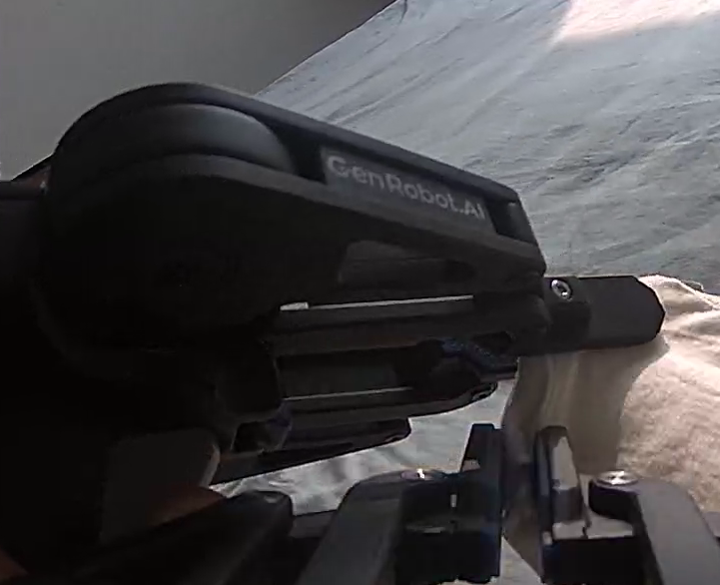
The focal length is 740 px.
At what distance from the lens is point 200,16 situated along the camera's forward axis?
76.20 inches

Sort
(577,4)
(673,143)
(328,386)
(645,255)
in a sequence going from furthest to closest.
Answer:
(577,4) → (673,143) → (645,255) → (328,386)

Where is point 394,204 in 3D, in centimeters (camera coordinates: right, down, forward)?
(0.6, -1.4, 12.2)

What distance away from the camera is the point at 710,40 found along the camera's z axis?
51.5 centimetres

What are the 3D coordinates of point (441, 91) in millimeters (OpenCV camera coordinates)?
(79, -204, 734)

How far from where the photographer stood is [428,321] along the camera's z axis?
163 mm

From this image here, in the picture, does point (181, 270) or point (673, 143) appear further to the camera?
point (673, 143)

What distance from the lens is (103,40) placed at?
1.73m

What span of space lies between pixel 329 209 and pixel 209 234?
0.061ft

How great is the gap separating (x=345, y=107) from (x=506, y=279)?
0.77 meters

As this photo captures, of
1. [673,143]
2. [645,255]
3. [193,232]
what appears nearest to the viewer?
[193,232]

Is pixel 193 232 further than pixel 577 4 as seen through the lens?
No

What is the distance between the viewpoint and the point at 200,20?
1934 millimetres

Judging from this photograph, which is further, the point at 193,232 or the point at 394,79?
the point at 394,79

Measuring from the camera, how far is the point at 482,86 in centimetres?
68.3

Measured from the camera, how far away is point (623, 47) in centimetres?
60.2

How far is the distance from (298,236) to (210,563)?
0.05 meters

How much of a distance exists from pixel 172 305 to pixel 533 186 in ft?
1.13

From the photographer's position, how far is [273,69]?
6.907 ft

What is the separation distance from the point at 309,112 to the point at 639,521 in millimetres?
945

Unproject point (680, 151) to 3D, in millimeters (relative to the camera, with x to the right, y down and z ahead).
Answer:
(176, -79, 380)

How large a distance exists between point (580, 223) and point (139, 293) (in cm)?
29.5

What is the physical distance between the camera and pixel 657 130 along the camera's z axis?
417 millimetres
